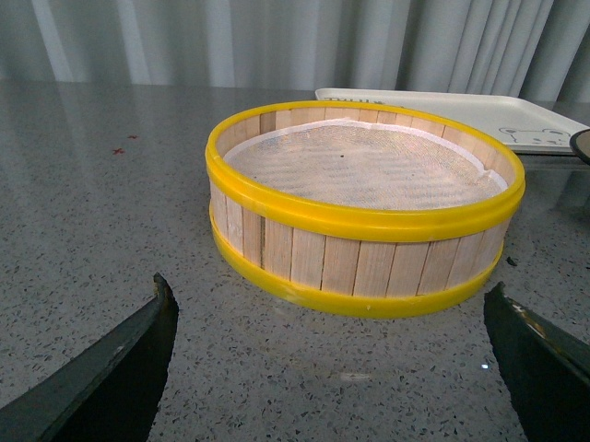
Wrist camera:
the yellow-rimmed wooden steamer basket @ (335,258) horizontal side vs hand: Right.
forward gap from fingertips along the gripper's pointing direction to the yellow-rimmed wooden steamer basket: 7.7 cm.
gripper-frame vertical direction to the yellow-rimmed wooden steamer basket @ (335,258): Down.
